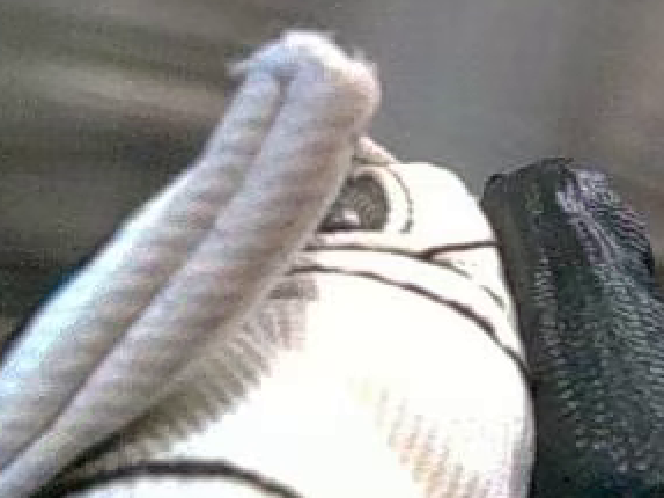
### how far pixel <459, 357> from pixel <375, 235>
In inches, please. Number only.
0.5

### distance from camera to pixel <380, 448> in inches? Number only.
2.3

### Where along the depth axis is pixel <459, 357>, counting from the camera in inches? Number only.
2.5

### Report the depth value at pixel <396, 221>. In inches, please. Number only.
2.9

